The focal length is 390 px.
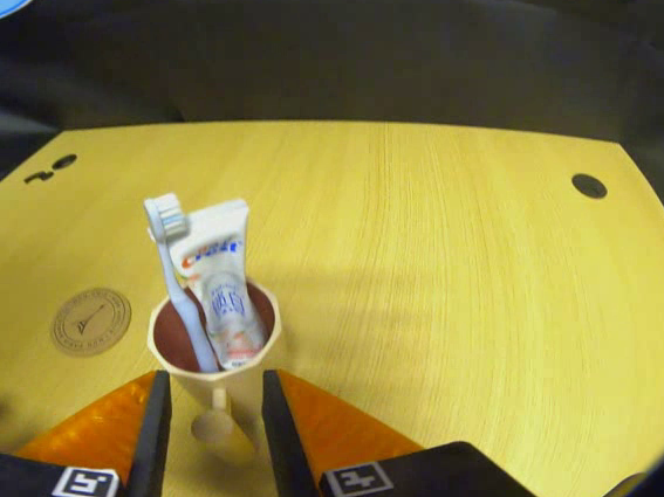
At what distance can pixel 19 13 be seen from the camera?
314 mm

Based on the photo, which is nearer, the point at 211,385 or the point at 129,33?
the point at 211,385

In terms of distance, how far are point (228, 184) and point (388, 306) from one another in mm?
265

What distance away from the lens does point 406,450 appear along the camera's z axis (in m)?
0.09

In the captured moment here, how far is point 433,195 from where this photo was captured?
407mm

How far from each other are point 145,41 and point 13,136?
17.31 inches

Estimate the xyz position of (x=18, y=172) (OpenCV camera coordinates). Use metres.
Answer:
(-0.614, -0.166, 0.546)

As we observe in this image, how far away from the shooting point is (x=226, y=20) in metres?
0.38

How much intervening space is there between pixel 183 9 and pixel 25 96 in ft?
1.35

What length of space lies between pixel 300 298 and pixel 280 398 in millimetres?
196

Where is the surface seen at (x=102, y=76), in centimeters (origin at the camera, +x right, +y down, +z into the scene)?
(-34.2, -30.9, 45.2)

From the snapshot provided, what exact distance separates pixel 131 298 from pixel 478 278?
321 mm

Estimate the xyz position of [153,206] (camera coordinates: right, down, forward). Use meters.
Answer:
(-0.072, -0.019, 0.141)

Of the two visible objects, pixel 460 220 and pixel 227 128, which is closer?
pixel 460 220

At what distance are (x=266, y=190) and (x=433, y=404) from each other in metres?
0.32

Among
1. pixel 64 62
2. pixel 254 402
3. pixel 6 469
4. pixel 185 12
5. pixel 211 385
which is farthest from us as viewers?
pixel 64 62

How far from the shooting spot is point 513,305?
0.30 meters

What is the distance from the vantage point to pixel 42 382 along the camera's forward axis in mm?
243

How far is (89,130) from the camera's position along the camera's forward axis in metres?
0.64

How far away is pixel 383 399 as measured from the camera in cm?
24.9

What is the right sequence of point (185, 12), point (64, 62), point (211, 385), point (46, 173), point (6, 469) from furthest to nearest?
point (46, 173) → point (64, 62) → point (185, 12) → point (211, 385) → point (6, 469)

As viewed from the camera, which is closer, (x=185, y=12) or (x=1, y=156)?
(x=185, y=12)

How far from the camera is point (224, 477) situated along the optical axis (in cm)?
20.5
